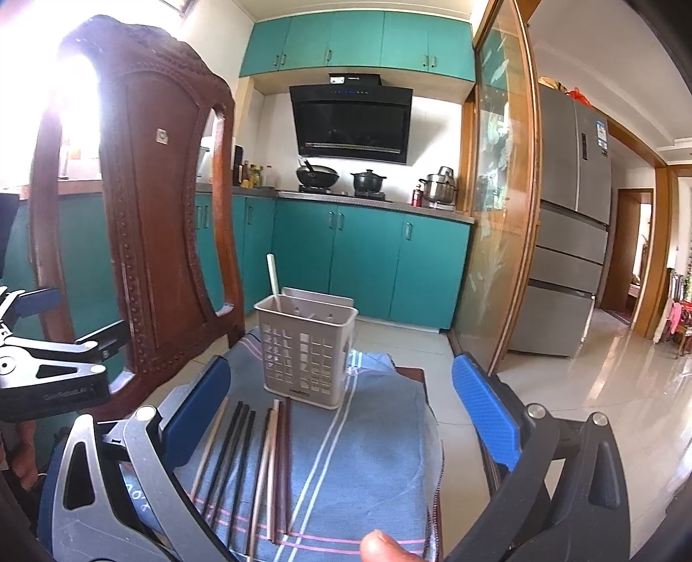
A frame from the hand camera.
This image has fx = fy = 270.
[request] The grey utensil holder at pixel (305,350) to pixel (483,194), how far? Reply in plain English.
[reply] Around 145.5 centimeters, point to point.
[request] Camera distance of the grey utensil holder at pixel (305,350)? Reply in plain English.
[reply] It's roughly 36.8 centimeters from the lens.
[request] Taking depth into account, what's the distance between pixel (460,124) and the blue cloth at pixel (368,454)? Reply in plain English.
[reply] Straight line: 232.7 centimeters.
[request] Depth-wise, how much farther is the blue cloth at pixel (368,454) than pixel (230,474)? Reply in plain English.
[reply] Looks like 6.2 centimeters.
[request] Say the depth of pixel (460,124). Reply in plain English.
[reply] I'd say 176.9 centimeters.
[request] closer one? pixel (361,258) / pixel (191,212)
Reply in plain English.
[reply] Pixel (191,212), I think.
